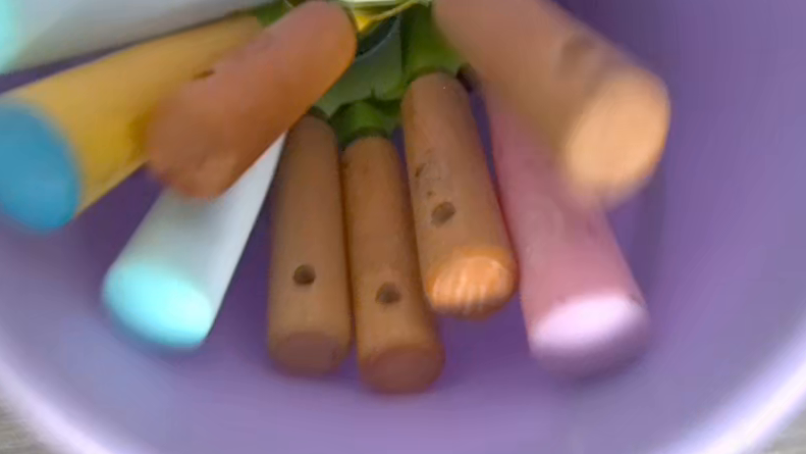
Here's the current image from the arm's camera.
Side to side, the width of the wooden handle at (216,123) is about 2.1 cm.
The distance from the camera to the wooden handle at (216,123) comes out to 13.9 cm.
